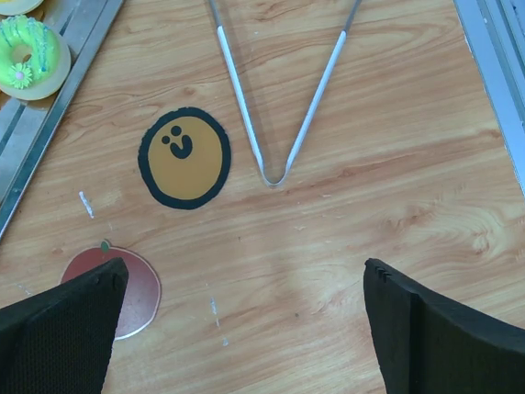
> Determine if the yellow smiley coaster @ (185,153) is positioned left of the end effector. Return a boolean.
true
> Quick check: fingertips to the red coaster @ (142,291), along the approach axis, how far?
8.9cm
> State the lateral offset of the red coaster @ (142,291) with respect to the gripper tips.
left 9.7cm
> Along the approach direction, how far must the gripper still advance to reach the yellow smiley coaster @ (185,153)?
18.9cm
